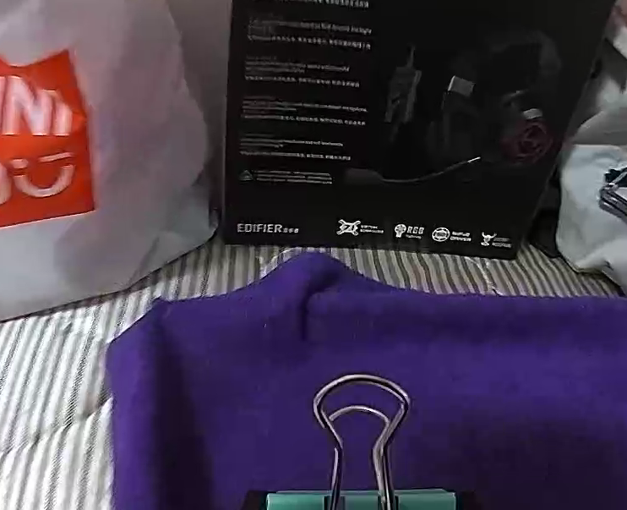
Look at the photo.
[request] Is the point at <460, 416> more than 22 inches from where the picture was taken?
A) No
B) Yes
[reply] A
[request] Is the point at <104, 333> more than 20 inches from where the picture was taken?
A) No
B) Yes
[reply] A
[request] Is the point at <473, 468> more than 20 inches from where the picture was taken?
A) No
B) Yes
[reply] A
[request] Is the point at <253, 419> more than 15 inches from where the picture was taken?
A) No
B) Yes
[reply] A
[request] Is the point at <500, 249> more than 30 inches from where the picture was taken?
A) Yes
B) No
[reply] B
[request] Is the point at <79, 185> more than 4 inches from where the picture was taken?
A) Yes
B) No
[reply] A
